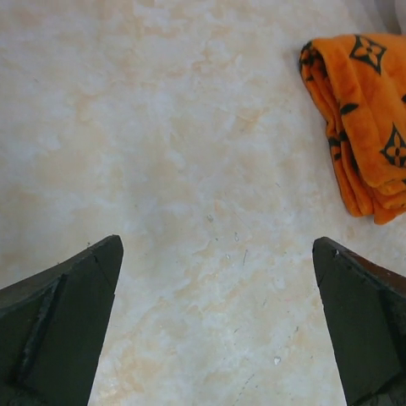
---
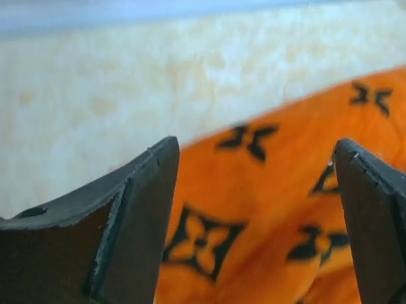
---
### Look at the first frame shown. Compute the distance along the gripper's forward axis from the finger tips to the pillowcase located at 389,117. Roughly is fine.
27 centimeters.

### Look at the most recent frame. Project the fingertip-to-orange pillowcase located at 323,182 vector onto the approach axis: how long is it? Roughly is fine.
6 centimeters.

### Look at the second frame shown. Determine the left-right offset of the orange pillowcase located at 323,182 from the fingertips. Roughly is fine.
Right by 6 centimeters.

